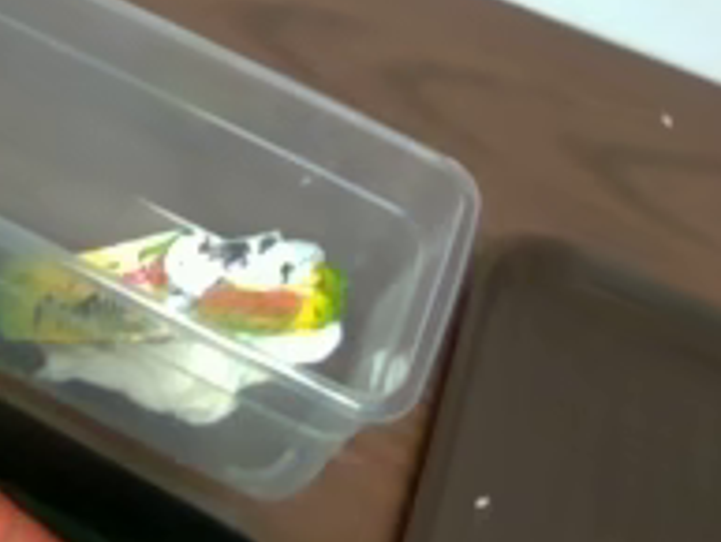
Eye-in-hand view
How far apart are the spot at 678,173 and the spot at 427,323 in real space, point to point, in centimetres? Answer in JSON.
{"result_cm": 29.9}
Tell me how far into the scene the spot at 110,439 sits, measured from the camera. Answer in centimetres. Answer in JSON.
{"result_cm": 47.8}
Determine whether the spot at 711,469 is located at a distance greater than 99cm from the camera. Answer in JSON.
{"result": false}
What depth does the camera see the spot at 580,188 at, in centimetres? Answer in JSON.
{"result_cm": 67.1}
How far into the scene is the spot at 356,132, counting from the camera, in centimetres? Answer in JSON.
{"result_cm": 49.6}
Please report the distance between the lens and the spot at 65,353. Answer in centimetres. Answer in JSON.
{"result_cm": 44.3}
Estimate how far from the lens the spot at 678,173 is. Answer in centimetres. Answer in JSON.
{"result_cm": 70.4}
